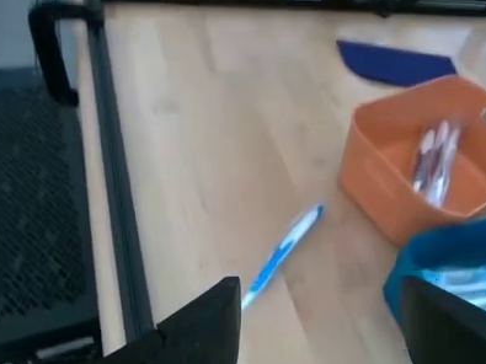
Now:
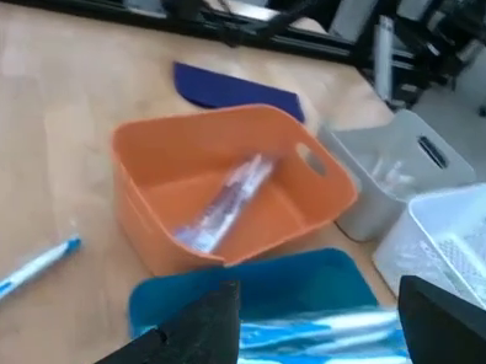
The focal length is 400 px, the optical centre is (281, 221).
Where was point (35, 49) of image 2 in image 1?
[233, 45]
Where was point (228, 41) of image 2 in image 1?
[379, 11]
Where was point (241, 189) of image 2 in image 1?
[441, 154]
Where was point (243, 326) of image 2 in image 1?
[483, 272]
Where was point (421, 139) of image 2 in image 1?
out of view
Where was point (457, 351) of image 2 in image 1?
on the gripper
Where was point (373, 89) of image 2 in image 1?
out of view
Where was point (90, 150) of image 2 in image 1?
[301, 130]
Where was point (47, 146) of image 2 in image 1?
[271, 130]
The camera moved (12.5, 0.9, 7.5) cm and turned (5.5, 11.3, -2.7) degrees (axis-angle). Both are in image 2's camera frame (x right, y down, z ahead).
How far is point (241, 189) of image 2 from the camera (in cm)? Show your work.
In image 1: (441, 154)
Lens distortion: small
Without the rotation = (441, 154) rotated by (-5.5, -11.3, 2.7) degrees = (356, 201)
Shift in x = 356 - 241 = 115 px
Pixels from centre = 356 - 281 = 75 px
Depth = (focal length · move right - pixels from centre · move ahead) / shift = (400 · 12.5 - 75 · 7.5) / 115 = (5000 - 562.5) / 115 = 4437.5 / 115 = 38.6 cm
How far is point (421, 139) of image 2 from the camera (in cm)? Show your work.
In image 1: out of view, so can't triangulate
Depth ≈ 56.1 cm
